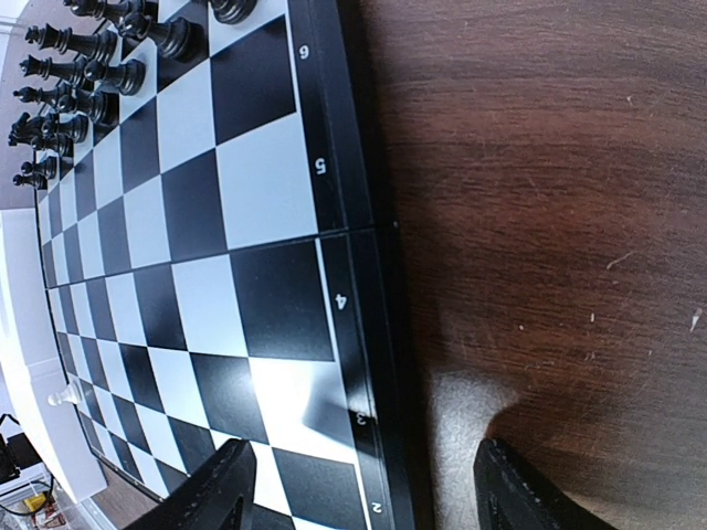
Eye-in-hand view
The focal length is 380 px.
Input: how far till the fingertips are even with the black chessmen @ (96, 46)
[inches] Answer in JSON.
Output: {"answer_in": 3.7}
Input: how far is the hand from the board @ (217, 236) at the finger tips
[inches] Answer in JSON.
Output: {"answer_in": 3.1}
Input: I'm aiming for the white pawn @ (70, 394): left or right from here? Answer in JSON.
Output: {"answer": "left"}
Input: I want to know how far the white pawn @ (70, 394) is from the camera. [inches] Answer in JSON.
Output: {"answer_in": 8.0}
